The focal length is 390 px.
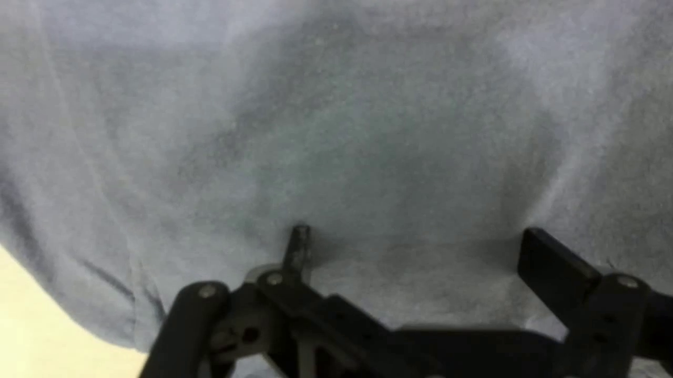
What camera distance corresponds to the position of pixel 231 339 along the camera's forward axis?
0.112m

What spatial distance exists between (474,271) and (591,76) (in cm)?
8.3

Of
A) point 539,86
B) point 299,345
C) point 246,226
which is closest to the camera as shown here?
point 299,345

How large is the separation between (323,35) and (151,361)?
0.348 ft

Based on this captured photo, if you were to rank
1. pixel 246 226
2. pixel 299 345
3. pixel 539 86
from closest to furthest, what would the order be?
pixel 299 345 → pixel 539 86 → pixel 246 226

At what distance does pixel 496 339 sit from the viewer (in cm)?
9.2

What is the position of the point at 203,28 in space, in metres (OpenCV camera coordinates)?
(-0.046, -0.056, 0.132)

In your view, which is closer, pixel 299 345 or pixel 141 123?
pixel 299 345

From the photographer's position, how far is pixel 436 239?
0.156 meters

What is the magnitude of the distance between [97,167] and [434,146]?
0.427 feet

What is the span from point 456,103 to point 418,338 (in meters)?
0.083

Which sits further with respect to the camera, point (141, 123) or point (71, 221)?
point (71, 221)

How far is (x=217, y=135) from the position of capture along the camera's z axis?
142mm

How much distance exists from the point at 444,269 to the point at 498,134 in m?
0.059

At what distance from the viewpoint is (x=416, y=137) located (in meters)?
0.141

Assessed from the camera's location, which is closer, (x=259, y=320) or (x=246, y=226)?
(x=259, y=320)

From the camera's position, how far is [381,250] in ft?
0.524

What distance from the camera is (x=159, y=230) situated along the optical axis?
6.23 inches

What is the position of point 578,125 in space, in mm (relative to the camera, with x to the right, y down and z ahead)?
(85, -23, 136)

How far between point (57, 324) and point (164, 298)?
6.5cm

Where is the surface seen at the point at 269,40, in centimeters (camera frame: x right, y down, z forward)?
(-2.3, -5.1, 13.0)

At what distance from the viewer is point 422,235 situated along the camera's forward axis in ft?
0.513

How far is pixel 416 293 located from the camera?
0.165 metres
